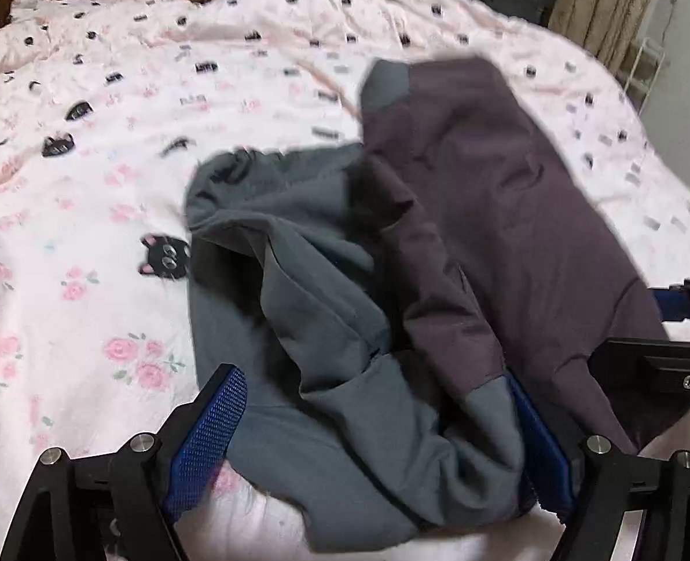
Depth reading at pixel (187,415)? (in centimetres) Number only.
8.1
How much farther from the camera is pixel (259,103) than pixel (521,210)? (in centimetres) Number only.
20.4
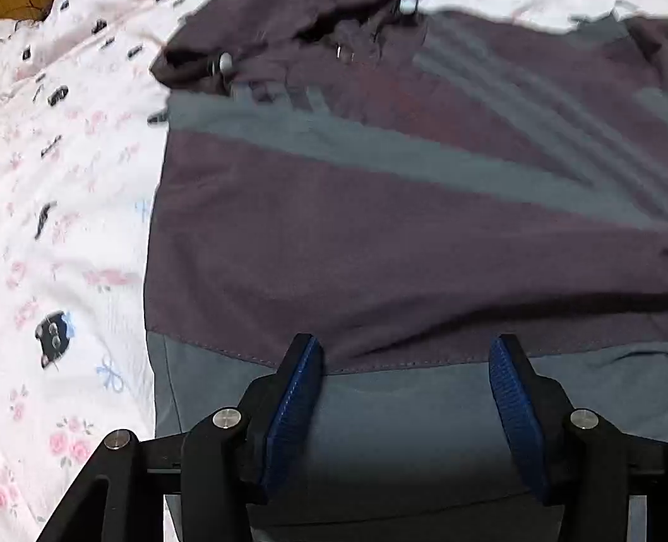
Depth reading at pixel (98,279)? (in centimetres) Number only.
17.6
How much farther from the camera is pixel (142,185) than pixel (253,394)? (in centimetres) Number only.
12.3
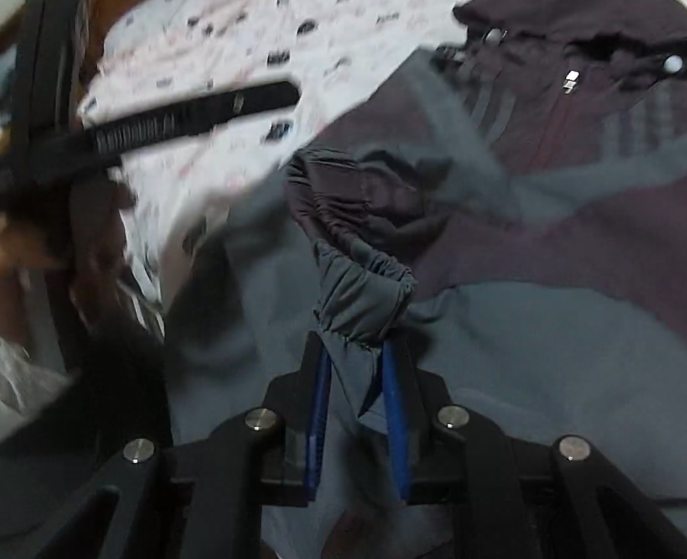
Depth reading at pixel (524,86)? (in centimetres) Number only.
22.3
How much farther from the camera is pixel (341,144) than pixel (172,454)? (in centimetres) Number only.
17.3
